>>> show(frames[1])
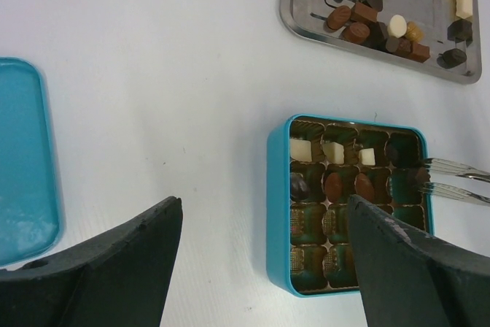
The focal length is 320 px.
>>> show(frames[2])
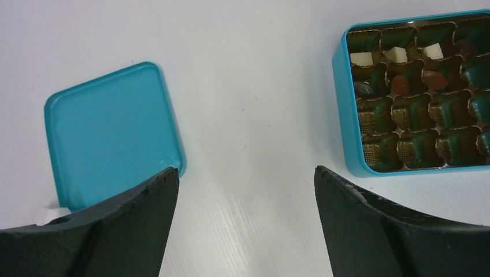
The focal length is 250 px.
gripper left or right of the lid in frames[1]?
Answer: right
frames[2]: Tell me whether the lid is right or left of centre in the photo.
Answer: left
